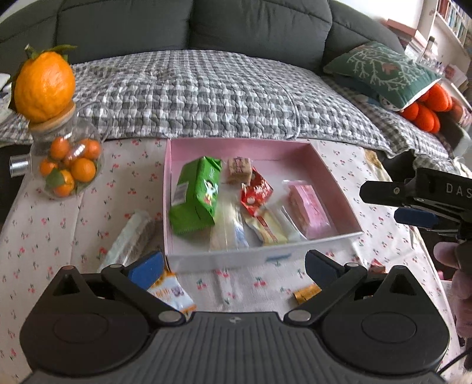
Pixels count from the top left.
Would the green embroidered cushion at (395, 76) mostly fit inside a crop of the image's left half? Return JSON.
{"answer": "no"}
If the image were mirrored left to right before planning, on which side, left or right, would the green embroidered cushion at (395, 76) appear? Return JSON.
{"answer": "left"}
